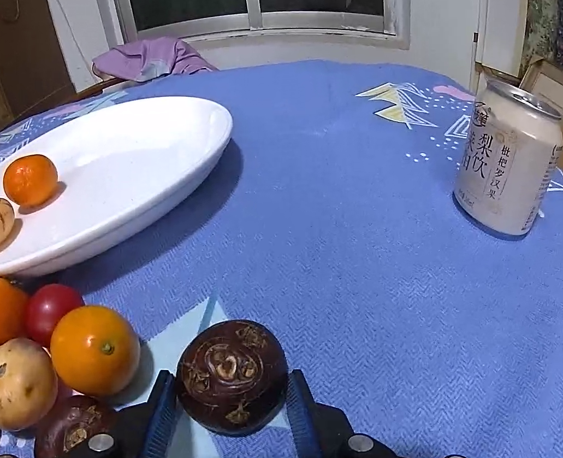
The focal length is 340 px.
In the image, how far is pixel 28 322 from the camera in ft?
0.389

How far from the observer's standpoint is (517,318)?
142 millimetres

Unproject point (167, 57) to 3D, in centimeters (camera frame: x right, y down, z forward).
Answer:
(-32.7, -55.6, 91.8)

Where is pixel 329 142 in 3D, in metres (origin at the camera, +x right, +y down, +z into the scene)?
(0.042, -0.074, 0.282)

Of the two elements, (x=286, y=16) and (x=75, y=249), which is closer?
(x=75, y=249)

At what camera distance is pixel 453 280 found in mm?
164

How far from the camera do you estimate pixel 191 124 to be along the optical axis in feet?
0.921

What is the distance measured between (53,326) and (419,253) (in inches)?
7.53

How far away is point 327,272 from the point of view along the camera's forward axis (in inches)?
6.66

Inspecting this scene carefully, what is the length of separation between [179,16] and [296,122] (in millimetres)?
1282

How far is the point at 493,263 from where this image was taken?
17.4cm

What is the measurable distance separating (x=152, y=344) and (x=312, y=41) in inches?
51.00

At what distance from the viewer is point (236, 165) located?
0.837ft

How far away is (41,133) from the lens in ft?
1.318

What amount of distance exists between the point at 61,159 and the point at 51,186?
0.087 meters

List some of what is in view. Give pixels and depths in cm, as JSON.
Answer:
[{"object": "drink can", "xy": [505, 162], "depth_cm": 16.4}, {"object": "dark brown mangosteen", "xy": [231, 375], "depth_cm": 10.2}, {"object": "plate", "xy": [131, 174], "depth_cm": 24.8}]

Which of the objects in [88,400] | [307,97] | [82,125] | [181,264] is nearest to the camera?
[88,400]

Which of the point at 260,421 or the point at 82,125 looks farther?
the point at 82,125
